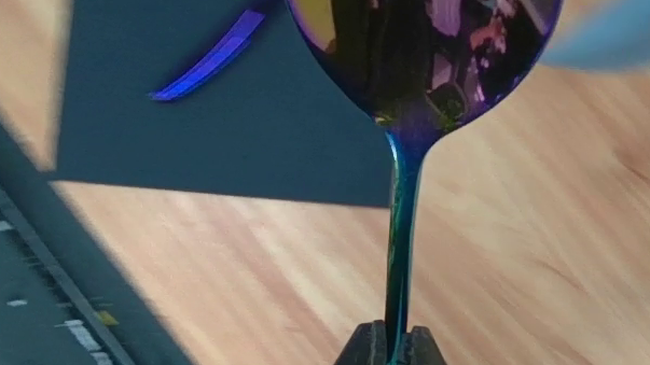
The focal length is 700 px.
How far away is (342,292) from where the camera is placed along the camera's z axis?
1.223 feet

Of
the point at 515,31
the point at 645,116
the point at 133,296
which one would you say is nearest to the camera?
the point at 515,31

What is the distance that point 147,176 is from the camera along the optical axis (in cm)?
40.2

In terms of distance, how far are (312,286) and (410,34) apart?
28.6 centimetres

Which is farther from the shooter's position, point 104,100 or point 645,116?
point 104,100

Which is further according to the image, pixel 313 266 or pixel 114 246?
pixel 114 246

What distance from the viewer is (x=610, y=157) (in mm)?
352

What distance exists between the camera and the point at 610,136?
1.160 feet

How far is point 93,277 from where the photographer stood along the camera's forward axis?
40.4cm

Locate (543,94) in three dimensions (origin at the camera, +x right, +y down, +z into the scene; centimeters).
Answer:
(11.5, -4.6, 36.3)

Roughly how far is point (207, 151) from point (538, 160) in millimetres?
180

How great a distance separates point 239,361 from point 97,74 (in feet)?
0.59

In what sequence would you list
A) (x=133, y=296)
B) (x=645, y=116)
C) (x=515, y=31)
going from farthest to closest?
(x=133, y=296), (x=645, y=116), (x=515, y=31)

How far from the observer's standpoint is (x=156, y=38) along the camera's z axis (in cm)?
41.0

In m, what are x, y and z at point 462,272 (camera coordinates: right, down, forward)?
(0.074, 0.048, 0.361)

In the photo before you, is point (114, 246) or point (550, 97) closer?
point (550, 97)

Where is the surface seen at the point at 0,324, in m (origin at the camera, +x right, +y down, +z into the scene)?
(-0.184, 0.082, 0.406)

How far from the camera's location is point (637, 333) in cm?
33.9

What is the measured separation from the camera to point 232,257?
387mm

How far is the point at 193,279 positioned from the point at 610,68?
251 mm

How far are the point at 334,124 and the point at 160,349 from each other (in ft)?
0.52

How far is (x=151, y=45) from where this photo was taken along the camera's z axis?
0.41m

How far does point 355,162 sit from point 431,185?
0.142ft
